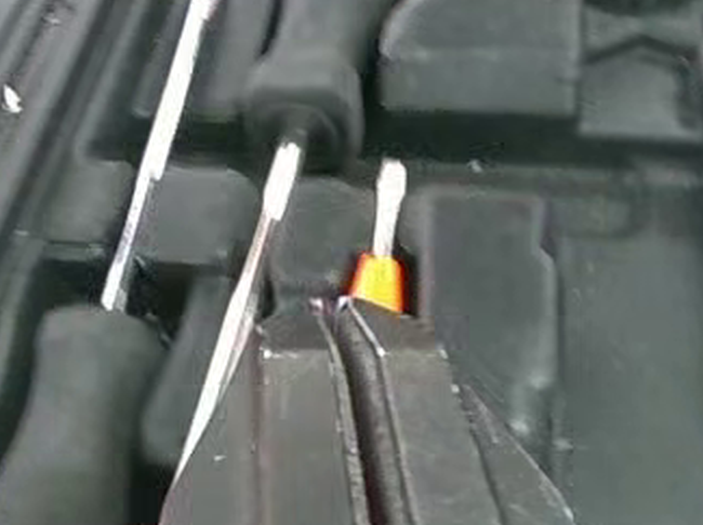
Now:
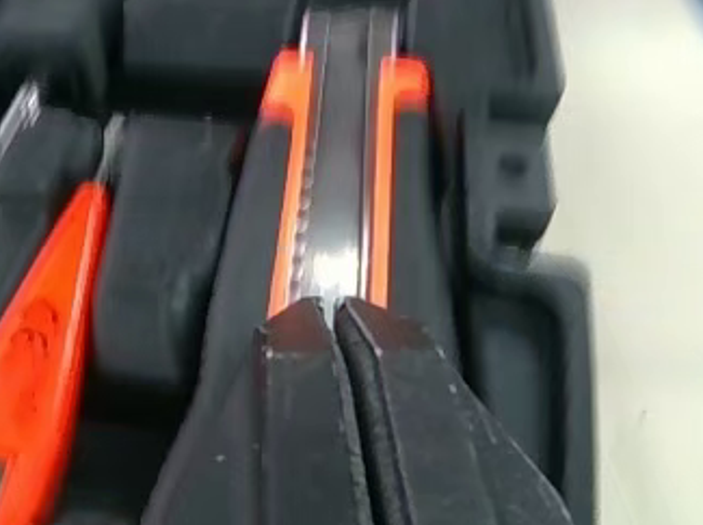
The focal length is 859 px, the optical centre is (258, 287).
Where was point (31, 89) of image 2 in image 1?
[289, 151]
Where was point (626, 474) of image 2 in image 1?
out of view
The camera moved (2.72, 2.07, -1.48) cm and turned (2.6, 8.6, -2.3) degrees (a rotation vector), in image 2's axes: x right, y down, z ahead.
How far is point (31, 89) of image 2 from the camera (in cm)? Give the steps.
In image 1: (289, 151)
Lens distortion: small
Corrected for the turn = (289, 151) rotated by (-2.6, -8.6, 2.3) degrees = (165, 189)
Disparity in x = 165 - 31 = 134 px
Pixels from centre = 165 - 258 = -93 px
Depth = (focal length * move right - pixels from centre * move ahead) / disparity = (859 * 2.72 - (-93) * (-1.48)) / 134 = (2336.48 - 137.64) / 134 = 2198.84 / 134 = 16.4 cm
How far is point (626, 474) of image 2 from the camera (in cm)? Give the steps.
In image 1: out of view, so can't triangulate
Depth by eye: about 13.2 cm
